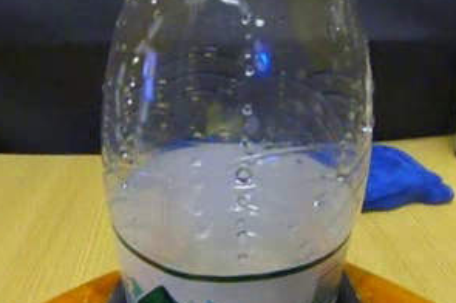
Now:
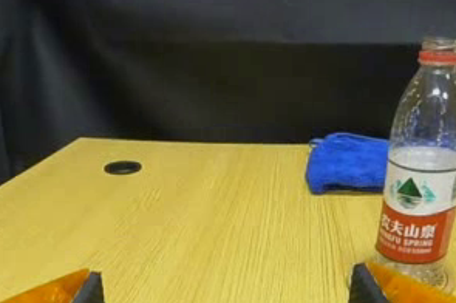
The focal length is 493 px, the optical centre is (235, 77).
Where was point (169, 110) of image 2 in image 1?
[2, 119]
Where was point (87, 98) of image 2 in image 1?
out of view
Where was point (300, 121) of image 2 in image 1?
hidden
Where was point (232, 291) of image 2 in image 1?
out of view
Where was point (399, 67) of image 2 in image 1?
hidden
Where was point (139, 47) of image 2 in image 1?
out of view
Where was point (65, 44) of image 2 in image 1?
out of view
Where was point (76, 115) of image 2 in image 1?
out of view
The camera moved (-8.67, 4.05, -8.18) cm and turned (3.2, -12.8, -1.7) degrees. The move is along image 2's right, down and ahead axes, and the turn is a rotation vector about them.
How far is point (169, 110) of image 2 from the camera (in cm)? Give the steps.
Match in image 1: (2, 119)
Lens distortion: too large to triangulate
Depth ≈ 81.0 cm
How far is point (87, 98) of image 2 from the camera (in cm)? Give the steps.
Match in image 1: out of view, so can't triangulate
Depth ≈ 85.1 cm
